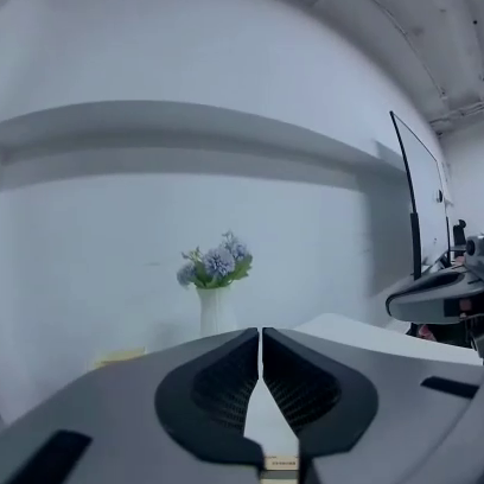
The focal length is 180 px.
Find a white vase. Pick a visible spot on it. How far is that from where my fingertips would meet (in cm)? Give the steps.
Where the fingertips would meet: at (270, 318), depth ≈ 11.0 cm
White vase: at (218, 318), depth ≈ 35.8 cm
Forward = object depth - fingertip depth = 35.8 - 11.0 = 24.8 cm
Right of the fingertips ≈ -9.2 cm
Down from the fingertips ≈ 12.3 cm
Distance = √(forward² + right² + down²) = √(24.8² + (-9.2)² + 12.3²) = 29.2 cm
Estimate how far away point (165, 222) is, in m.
0.544
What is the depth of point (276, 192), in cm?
75.4
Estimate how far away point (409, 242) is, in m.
1.448
